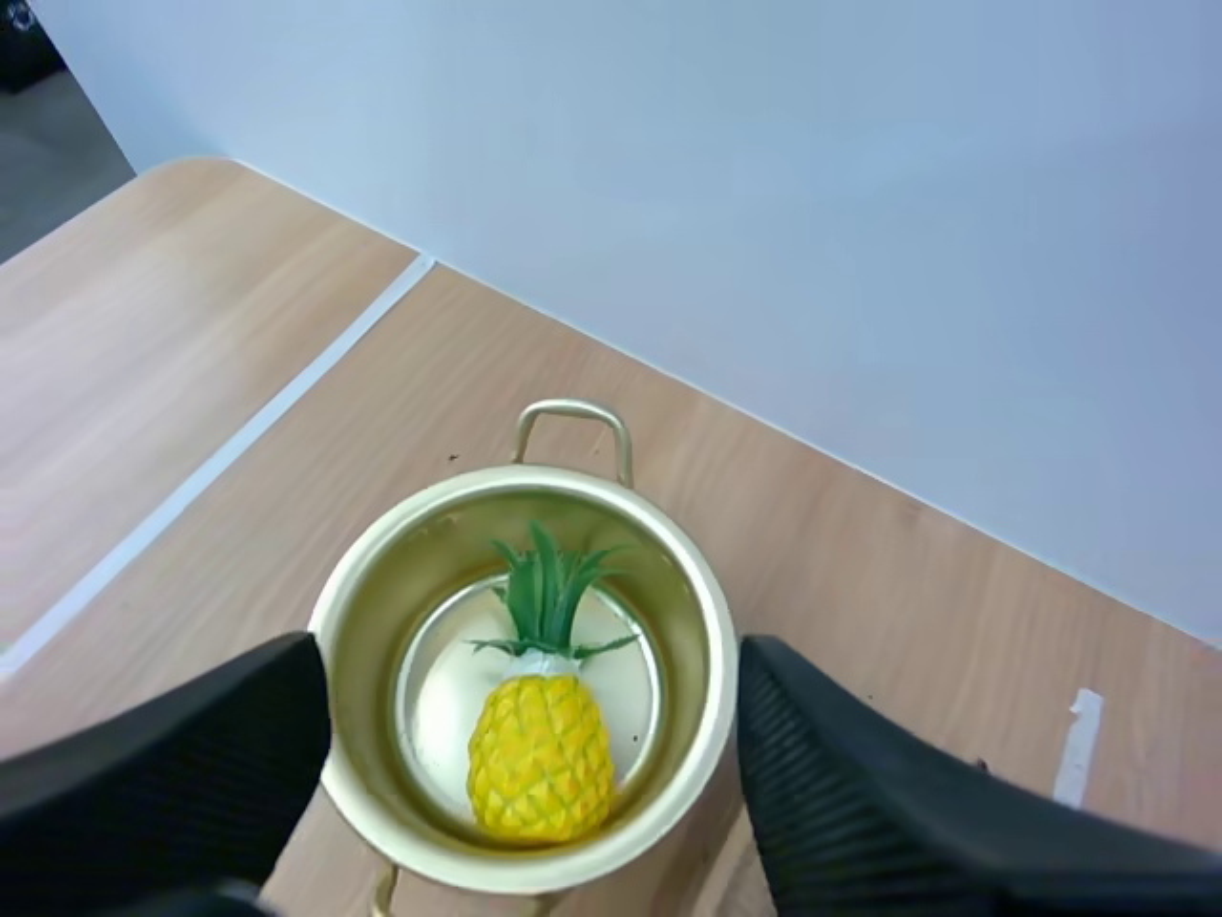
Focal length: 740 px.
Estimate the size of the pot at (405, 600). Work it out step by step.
Actual size ≈ 16.1 cm
Edge pixels: (340, 812), (696, 548)
Size in the image = √((696 − 340)² + (812 − 548)²) = 443 px
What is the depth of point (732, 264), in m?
0.36
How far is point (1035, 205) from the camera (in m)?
0.26
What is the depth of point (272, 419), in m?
0.42
